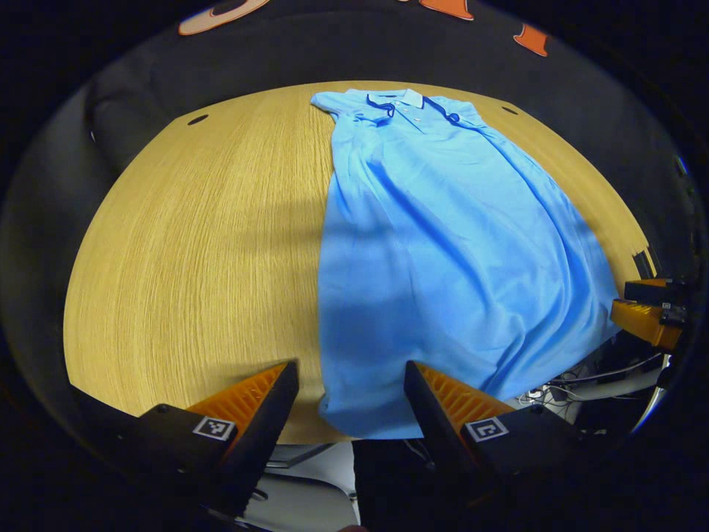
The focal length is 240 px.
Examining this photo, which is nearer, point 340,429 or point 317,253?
point 340,429

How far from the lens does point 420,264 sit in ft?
0.579

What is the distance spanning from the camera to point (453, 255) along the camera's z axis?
0.179m

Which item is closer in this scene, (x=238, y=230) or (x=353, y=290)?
(x=353, y=290)

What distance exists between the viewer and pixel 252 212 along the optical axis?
21.1cm

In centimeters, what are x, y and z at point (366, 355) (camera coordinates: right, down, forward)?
(0.8, 6.7, 14.7)

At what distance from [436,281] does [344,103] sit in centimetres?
39.2

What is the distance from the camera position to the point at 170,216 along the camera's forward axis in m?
0.213

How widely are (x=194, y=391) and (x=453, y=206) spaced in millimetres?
293

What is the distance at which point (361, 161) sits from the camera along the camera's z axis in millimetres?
234

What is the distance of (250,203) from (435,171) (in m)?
0.200

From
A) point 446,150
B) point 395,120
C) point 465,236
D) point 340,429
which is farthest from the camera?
point 395,120

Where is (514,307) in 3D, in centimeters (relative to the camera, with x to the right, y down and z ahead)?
(12.8, 3.7, 15.5)

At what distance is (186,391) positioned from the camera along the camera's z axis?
0.128 m

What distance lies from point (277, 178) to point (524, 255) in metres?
0.267

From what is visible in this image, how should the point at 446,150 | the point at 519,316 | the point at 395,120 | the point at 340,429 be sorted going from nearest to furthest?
the point at 340,429
the point at 519,316
the point at 446,150
the point at 395,120

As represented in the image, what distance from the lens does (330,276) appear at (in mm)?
176

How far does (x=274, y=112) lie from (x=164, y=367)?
48.2cm

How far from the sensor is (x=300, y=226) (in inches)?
8.00

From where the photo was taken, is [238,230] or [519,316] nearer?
[519,316]

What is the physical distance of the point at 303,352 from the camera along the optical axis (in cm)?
15.2

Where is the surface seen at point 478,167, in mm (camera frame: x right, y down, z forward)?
(158, -143, 246)

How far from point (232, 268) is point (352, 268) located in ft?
0.337
